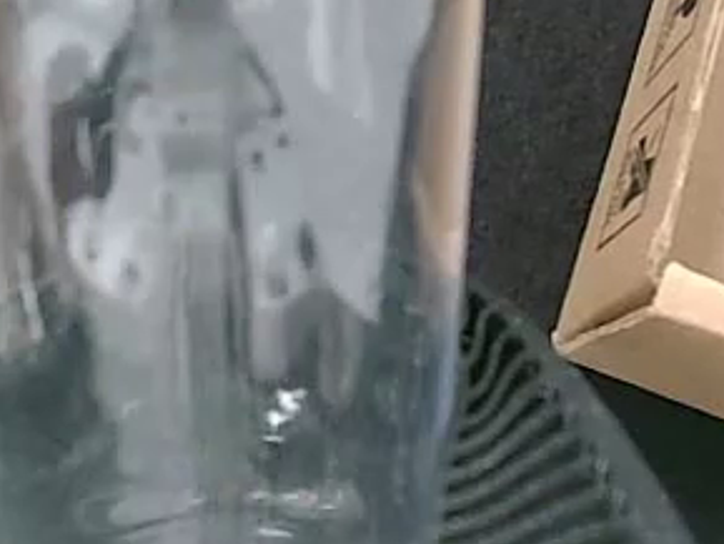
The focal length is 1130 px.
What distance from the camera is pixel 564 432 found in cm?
13.1

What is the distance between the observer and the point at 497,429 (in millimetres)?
134

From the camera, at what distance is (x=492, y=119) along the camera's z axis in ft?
0.684

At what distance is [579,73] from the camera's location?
0.210m

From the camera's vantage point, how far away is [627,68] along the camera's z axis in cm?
21.1

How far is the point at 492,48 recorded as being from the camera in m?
0.211

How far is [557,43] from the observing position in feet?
0.694

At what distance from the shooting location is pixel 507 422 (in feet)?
0.440
